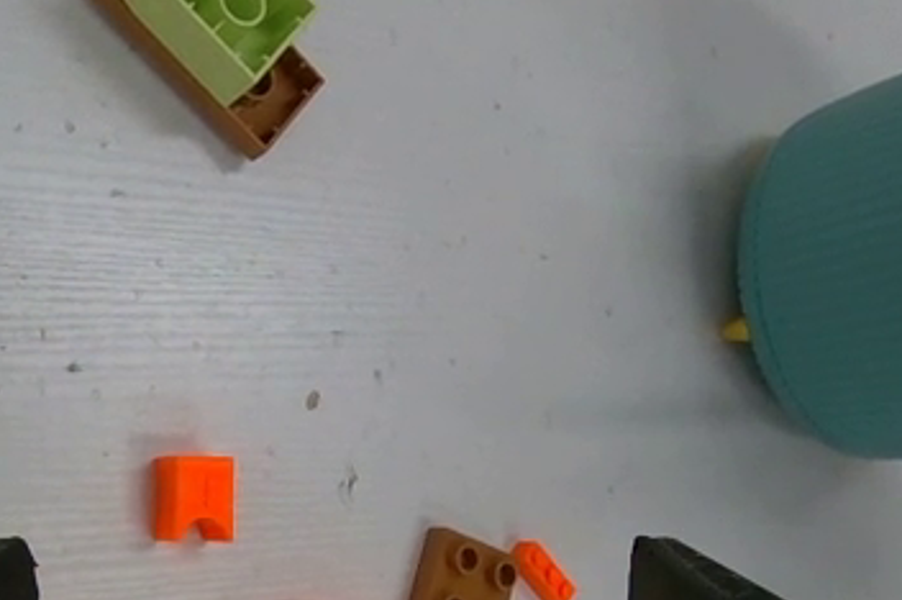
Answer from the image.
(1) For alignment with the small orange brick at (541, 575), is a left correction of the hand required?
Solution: No.
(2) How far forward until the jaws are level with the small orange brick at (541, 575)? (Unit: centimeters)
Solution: 9.2 cm in the pointing direction.
